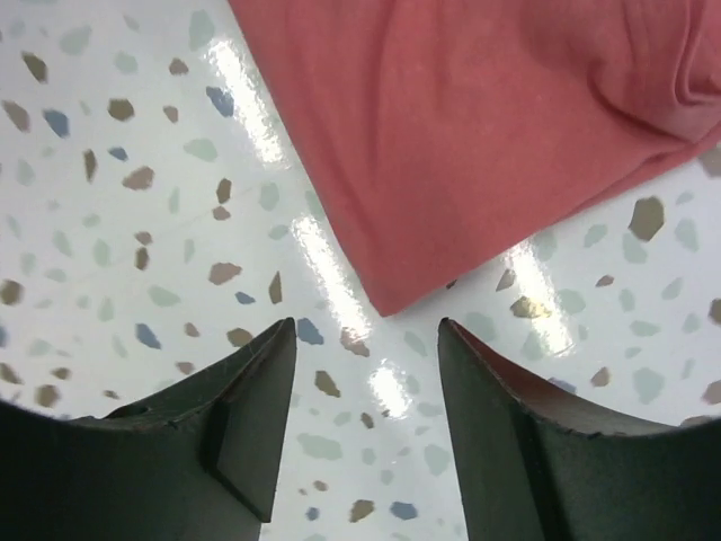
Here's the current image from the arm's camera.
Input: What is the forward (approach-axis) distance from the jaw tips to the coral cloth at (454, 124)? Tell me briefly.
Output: Something like 0.114 m.
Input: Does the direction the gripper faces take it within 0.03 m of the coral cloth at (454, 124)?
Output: no
